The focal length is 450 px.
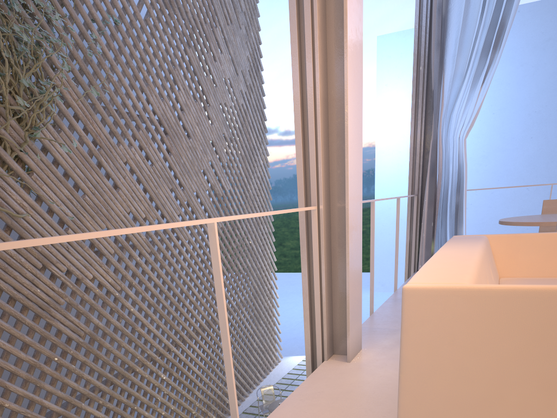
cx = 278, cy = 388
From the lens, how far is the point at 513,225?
7.01 feet

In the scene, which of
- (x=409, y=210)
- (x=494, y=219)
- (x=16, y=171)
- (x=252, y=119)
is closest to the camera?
(x=16, y=171)

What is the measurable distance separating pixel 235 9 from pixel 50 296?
11.3 ft

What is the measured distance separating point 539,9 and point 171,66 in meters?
6.96

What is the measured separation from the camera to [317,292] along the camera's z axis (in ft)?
4.69

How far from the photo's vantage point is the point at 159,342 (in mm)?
3290

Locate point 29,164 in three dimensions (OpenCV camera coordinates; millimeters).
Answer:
(-1161, -1046, 2083)

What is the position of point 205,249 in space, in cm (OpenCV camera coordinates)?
(-60, -116, 371)

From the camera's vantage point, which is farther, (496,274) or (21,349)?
(21,349)

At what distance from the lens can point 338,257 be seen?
4.70 ft

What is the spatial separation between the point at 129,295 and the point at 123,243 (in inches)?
12.5

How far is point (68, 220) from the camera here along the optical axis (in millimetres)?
2314

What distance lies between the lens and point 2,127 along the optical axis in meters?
1.92

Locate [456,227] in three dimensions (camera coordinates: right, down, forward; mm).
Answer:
(1126, -1019, 2829)

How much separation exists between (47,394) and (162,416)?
216 centimetres

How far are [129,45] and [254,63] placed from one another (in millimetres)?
2184

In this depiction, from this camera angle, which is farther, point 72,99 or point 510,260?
point 72,99

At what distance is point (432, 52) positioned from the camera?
95.3 inches

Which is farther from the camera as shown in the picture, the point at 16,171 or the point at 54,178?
the point at 54,178

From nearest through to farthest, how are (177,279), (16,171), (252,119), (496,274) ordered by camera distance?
(496,274), (16,171), (177,279), (252,119)

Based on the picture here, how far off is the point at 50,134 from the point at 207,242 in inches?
64.1

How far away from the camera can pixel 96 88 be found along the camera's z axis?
245 centimetres

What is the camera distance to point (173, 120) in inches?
124
